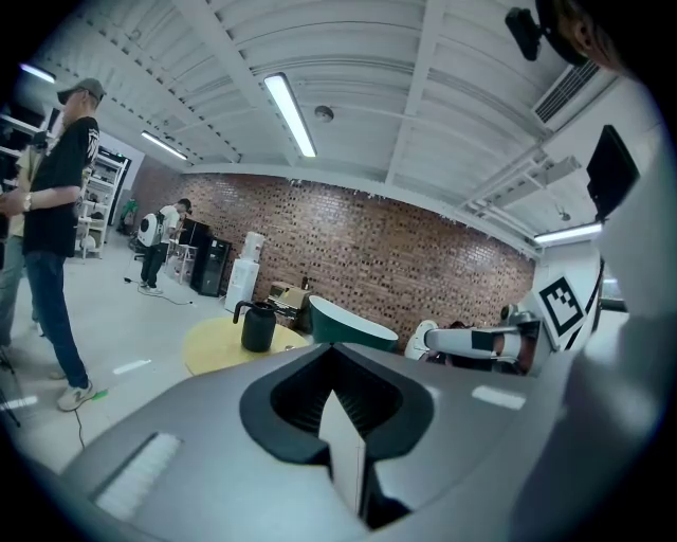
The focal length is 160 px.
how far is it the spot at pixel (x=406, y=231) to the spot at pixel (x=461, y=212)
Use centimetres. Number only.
109.7
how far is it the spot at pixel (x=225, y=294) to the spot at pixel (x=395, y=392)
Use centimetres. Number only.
338.1
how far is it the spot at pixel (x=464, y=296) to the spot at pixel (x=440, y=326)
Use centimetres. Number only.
64.5
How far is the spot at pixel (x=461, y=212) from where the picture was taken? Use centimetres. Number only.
220.8
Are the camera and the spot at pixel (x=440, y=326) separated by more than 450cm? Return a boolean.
false
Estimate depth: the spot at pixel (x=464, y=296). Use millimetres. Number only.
2205
